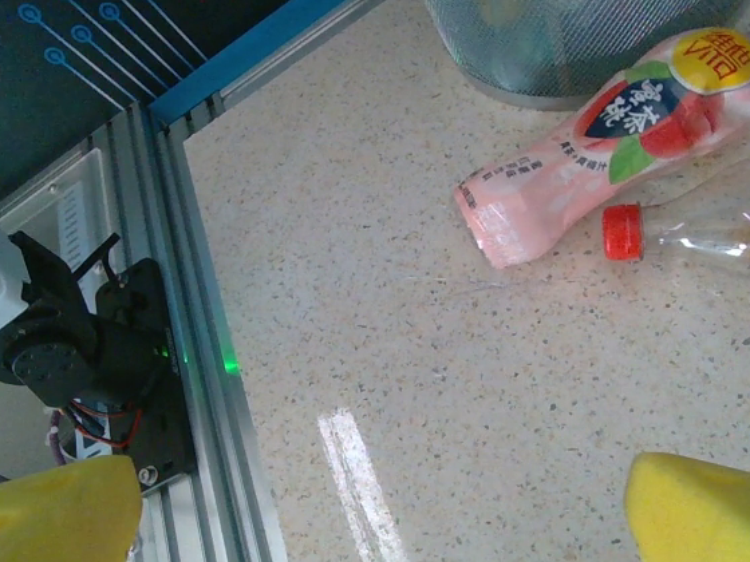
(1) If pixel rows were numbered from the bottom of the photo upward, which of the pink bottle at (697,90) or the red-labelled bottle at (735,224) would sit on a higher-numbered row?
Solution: the pink bottle
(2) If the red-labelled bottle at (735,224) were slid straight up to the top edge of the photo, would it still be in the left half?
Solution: no
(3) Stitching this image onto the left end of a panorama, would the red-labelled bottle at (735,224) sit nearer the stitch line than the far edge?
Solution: yes
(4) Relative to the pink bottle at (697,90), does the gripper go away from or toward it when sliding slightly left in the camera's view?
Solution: away from
